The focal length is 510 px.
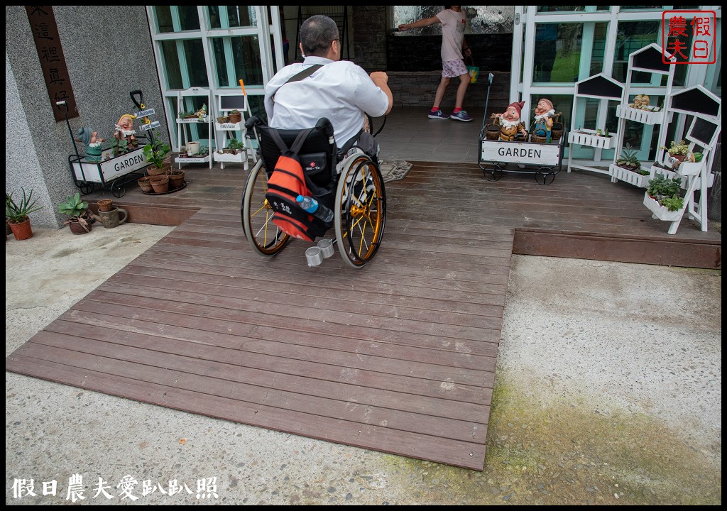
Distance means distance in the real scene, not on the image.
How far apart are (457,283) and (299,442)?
126cm

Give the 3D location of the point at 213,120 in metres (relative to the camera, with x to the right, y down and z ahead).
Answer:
(-1.48, -1.33, 5.01)

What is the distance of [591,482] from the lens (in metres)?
1.83

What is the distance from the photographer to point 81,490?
188 cm

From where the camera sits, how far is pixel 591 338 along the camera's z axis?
262cm

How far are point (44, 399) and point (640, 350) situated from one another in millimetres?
2842

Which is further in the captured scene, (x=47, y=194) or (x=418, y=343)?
(x=47, y=194)

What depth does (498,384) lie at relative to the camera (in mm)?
2342

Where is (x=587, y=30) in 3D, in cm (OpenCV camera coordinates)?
(174, -175, 394)

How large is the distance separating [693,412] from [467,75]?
4.84 metres

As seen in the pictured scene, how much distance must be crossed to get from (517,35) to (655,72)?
1.07 metres

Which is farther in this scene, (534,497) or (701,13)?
(701,13)

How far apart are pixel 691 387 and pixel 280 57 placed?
4146mm

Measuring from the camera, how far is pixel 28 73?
3.78m

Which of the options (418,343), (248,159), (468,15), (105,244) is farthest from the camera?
(468,15)

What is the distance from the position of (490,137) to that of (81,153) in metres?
3.43

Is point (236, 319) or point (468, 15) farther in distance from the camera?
point (468, 15)

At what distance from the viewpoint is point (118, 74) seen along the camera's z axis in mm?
4789

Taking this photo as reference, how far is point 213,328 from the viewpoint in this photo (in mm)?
2586

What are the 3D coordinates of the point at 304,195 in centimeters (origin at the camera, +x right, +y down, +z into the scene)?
(-30, -31, 259)

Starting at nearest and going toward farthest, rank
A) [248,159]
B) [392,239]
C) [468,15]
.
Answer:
1. [392,239]
2. [248,159]
3. [468,15]

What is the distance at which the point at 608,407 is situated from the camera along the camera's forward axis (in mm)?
2172

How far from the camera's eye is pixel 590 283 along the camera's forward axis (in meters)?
3.10
